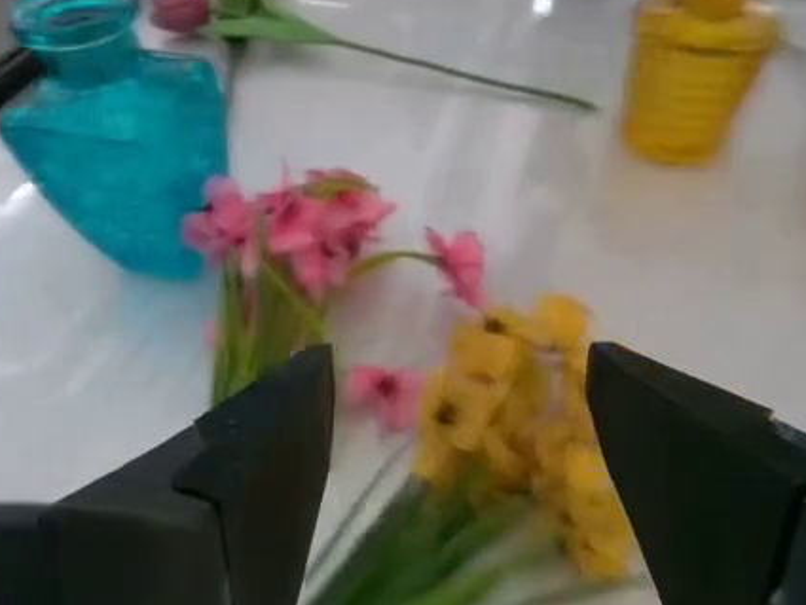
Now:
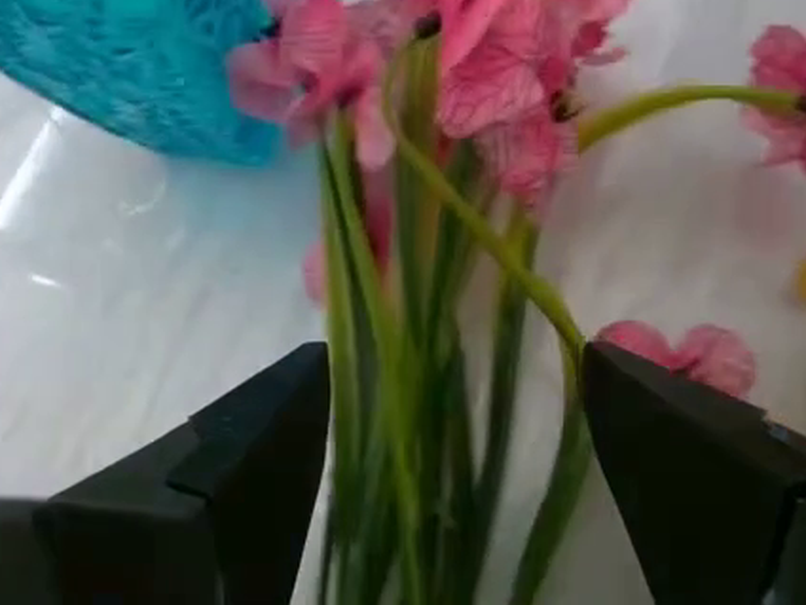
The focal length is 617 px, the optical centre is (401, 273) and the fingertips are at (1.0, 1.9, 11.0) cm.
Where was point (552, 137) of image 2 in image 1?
[331, 266]
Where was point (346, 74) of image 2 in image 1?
[240, 231]
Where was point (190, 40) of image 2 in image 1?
[167, 207]
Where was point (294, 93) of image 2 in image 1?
[213, 238]
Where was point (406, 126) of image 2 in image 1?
[268, 258]
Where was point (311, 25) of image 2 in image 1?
[227, 208]
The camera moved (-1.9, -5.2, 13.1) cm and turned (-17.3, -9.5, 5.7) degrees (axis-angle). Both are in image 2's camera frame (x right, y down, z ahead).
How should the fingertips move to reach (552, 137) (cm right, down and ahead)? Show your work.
In image 1: (331, 266)
Lens distortion: small
With the camera's turn undone = (331, 266) rotated by (17.3, 9.5, -5.7) degrees = (423, 76)
Parallax in x = 423 - 552 = -129 px
Pixels from centre = 423 - 401 = 22 px
Depth = (focal length * move right - pixels from centre * move ahead) / parallax = (617 * (-1.9) - 22 * 13.1) / (-129) = (-1172.3 - 288.2) / (-129) = -1460.5 / (-129) = 11.3 cm
Right of the camera = (x - centre x) * depth / focal length = (552 - 401) * 11.3 / 617 = 2.8 cm
Down from the camera = (y - centre y) * depth / focal length = (137 - 273) * 11.3 / 617 = -2.5 cm
Offset = (right, down, depth) - fingertips = (2.8, -2.5, 11.3) - (1.0, 1.9, 11.0) = (1.8, -4.4, 0.3) cm
Would closing now pinch that exact spot? no
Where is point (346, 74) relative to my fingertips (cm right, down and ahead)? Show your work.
In image 1: (240, 231)
Lens distortion: small
With the camera's turn undone = (240, 231) rotated by (17.3, 9.5, -5.7) degrees = (326, 50)
Parallax in y = 50 - 74 = -24 px
Pixels from centre = 50 - 273 = -223 px
Depth = (focal length * move down - pixels from centre * move ahead) / parallax = (617 * (-5.2) - (-223) * 13.1) / (-24) = (-3208.4 - (-2921.3)) / (-24) = -287.1 / (-24) = 12.0 cm
Right of the camera = (x - centre x) * depth / focal length = (346 - 401) * 12.0 / 617 = -1.1 cm
Down from the camera = (y - centre y) * depth / focal length = (74 - 273) * 12.0 / 617 = -3.9 cm
Offset = (right, down, depth) - fingertips = (-1.1, -3.9, 12.0) - (1.0, 1.9, 11.0) = (-2.1, -5.8, 1.0) cm
Would closing now pinch that exact spot? no
